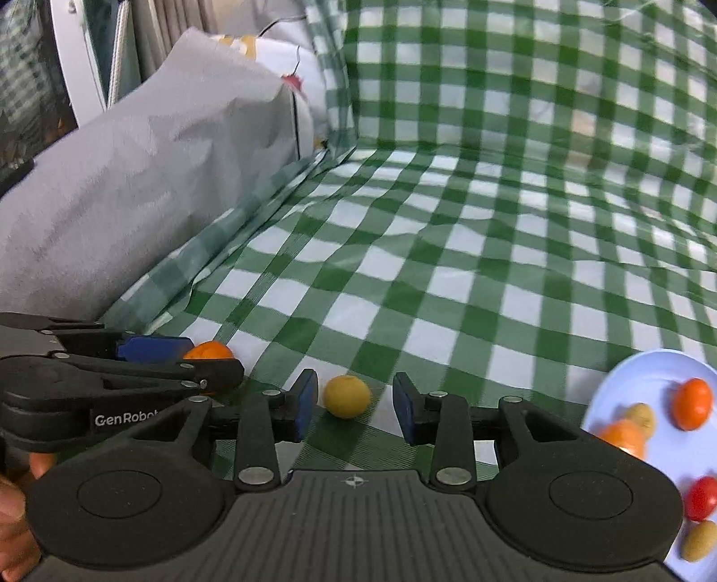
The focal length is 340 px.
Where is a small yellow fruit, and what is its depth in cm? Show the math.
Position in the image: (347, 396)
Endpoints: (346, 374), (346, 419)
Span in pixels = 419 - 374 = 45 px
Real span ~ 2.7 cm
Depth = focal length * real span / span in pixels = 340 * 2.7 / 45 = 20.4 cm
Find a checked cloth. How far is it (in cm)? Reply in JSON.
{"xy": [471, 269], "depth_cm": 27.2}
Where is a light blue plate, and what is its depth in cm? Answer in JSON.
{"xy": [628, 381], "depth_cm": 16.6}
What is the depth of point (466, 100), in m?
0.372
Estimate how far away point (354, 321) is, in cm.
24.5
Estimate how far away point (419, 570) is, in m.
0.035
